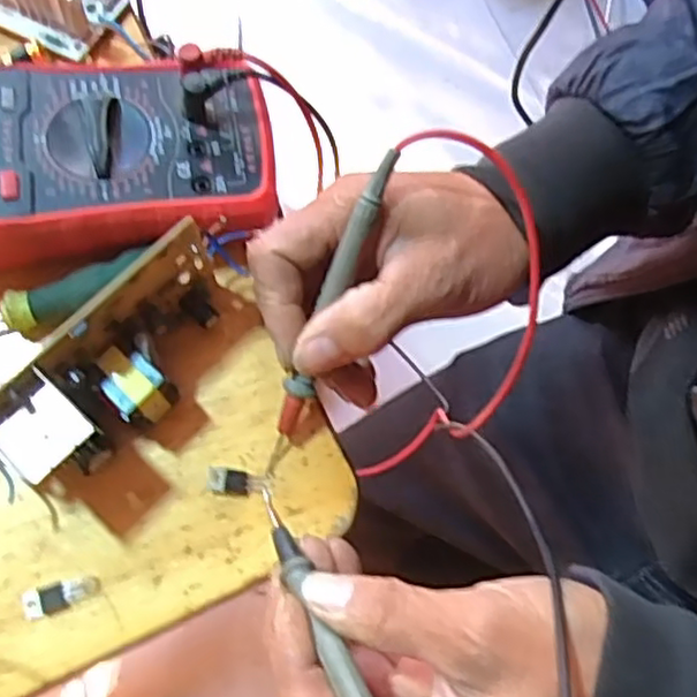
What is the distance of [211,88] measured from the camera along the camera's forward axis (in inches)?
12.80

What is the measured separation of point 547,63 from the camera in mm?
1073

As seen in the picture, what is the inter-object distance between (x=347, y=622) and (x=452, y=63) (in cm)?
96.1

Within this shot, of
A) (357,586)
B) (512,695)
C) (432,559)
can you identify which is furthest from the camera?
(432,559)

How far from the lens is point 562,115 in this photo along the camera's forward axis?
0.341 m

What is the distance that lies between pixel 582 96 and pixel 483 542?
0.353m

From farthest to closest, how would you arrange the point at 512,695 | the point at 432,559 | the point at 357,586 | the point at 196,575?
the point at 432,559
the point at 196,575
the point at 357,586
the point at 512,695

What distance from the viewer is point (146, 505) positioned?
0.325 m

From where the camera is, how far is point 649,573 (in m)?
0.485

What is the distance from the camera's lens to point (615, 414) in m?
0.538

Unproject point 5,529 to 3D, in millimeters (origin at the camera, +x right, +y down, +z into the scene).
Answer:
(-145, 76, 319)

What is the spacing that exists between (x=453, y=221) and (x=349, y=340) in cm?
6.4

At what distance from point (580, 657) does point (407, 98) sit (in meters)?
0.941

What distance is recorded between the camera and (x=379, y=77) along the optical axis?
106.9 centimetres

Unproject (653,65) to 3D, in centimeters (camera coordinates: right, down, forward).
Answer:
(13.1, -12.2, 32.0)

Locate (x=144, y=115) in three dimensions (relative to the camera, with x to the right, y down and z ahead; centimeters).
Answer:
(-9.3, -10.6, 33.6)

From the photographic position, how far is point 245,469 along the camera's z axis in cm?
33.1

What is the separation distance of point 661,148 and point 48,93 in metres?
0.271

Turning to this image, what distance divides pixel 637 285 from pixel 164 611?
1.061 ft

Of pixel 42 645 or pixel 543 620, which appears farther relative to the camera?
pixel 42 645

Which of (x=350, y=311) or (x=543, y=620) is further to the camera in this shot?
(x=350, y=311)

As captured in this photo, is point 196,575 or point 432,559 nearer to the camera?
point 196,575

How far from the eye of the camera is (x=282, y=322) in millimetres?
307
